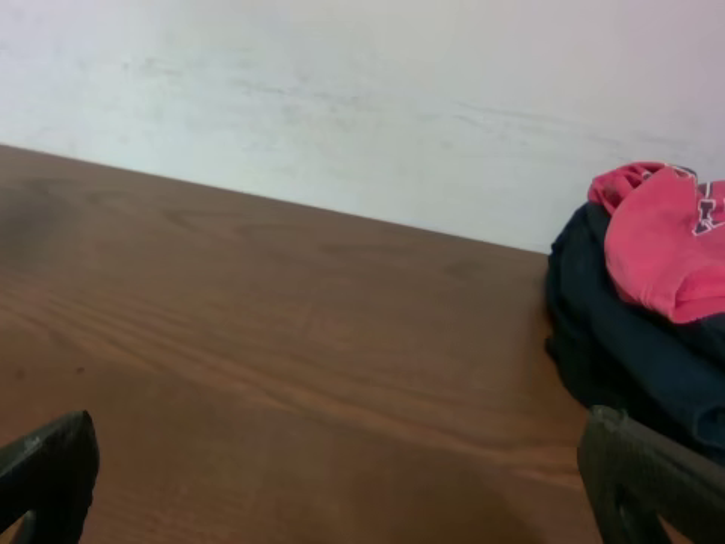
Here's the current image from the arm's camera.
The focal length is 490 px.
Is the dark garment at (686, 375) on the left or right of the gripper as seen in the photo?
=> right
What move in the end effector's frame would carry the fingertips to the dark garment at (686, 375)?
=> right 21.3 centimeters; down 11.0 centimeters; forward 17.2 centimeters
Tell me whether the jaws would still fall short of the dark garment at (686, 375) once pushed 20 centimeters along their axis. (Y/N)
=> N
